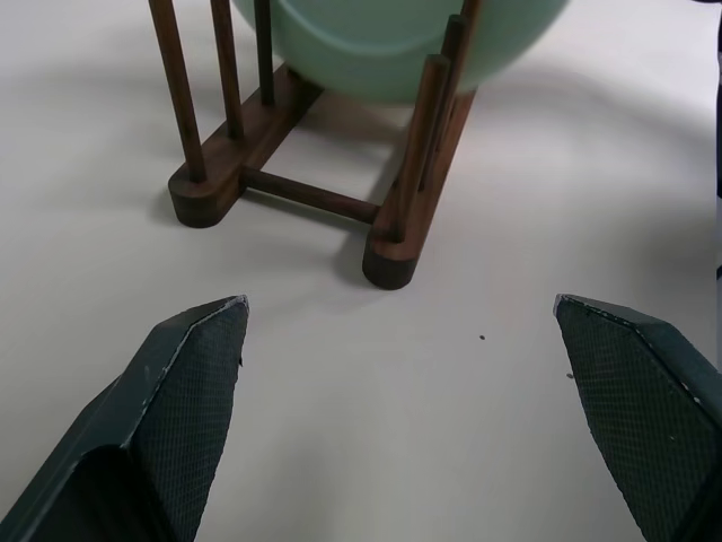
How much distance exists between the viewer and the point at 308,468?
0.137m

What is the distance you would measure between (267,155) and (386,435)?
0.520 ft

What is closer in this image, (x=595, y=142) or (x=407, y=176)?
(x=407, y=176)

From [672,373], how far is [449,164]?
0.188m

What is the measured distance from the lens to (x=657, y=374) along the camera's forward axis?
0.067 metres

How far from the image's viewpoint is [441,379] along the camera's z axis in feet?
0.551

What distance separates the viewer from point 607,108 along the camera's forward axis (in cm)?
32.9

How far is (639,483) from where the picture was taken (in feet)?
0.236

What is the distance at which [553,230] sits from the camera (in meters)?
0.231

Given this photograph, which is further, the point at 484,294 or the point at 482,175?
the point at 482,175

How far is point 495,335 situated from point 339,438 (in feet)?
0.257

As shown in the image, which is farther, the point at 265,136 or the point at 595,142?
the point at 595,142

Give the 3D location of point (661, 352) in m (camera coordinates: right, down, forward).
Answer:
(0.046, 0.012, 0.069)

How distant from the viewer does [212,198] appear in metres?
0.198

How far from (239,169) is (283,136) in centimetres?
5.2

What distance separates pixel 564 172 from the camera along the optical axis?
26.8 cm

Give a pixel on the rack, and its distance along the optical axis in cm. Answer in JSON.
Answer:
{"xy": [306, 198], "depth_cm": 21.2}

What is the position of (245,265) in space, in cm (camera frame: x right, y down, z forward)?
(-5.0, -0.3, 19.6)
